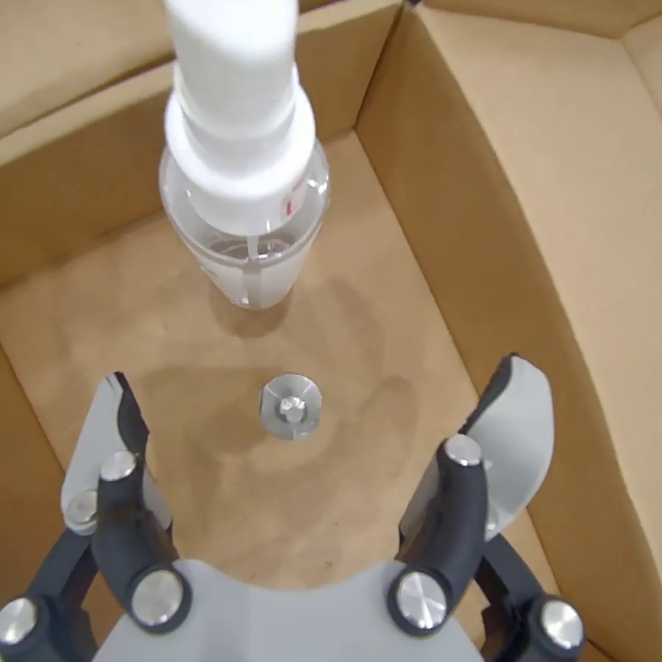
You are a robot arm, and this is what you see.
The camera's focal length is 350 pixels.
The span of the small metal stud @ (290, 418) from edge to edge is 3.1cm.
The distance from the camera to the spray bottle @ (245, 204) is 6.6cm.
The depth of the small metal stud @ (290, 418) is 17.7cm.
